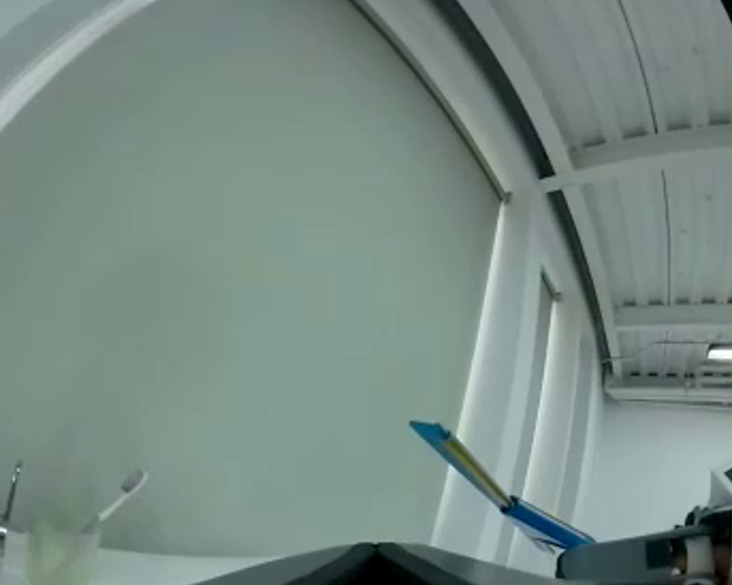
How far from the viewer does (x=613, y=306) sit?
2.390 metres

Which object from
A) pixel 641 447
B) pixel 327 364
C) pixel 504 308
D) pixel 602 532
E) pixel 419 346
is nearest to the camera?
pixel 327 364

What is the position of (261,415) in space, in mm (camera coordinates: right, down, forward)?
(-212, 237, 592)

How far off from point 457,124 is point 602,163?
768 mm

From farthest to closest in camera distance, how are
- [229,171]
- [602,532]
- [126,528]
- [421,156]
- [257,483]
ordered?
[602,532] > [421,156] > [229,171] > [257,483] > [126,528]

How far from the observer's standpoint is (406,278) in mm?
998

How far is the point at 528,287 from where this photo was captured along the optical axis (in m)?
1.343

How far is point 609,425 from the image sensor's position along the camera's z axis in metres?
2.836

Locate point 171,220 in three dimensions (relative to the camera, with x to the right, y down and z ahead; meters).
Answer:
(-0.344, -0.144, 0.553)

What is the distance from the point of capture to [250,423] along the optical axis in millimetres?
571

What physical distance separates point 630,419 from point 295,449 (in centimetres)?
384.5

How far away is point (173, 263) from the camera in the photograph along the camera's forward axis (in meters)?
0.541

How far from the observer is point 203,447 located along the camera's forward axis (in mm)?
497

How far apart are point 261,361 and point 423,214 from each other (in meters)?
0.759

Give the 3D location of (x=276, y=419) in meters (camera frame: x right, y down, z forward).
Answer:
(-0.188, 0.254, 0.611)

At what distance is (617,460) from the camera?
101.20 inches

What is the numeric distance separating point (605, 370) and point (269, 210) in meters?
3.701

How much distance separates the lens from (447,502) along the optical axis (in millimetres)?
973

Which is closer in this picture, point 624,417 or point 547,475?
point 547,475

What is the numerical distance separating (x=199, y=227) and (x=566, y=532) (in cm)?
69.2

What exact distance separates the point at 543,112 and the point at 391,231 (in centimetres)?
105.0

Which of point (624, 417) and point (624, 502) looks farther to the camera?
point (624, 417)

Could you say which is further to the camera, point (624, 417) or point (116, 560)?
point (624, 417)
